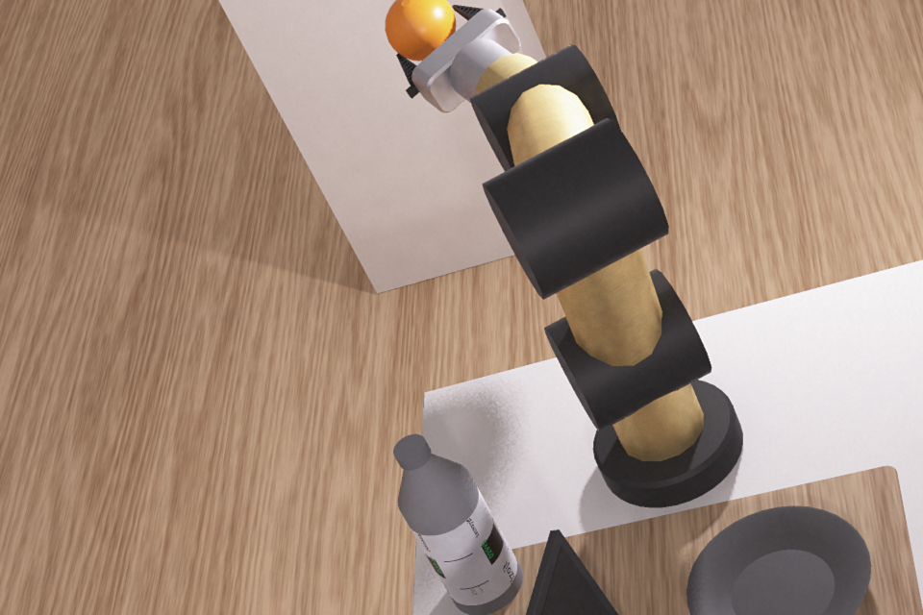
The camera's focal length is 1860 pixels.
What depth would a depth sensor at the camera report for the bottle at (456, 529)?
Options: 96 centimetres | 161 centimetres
161 centimetres
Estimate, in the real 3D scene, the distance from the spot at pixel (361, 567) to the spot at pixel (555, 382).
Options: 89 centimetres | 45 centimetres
89 centimetres
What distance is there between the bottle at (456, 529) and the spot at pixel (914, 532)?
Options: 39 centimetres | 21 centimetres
39 centimetres
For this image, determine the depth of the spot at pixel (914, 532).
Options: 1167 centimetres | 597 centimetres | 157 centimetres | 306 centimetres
157 centimetres
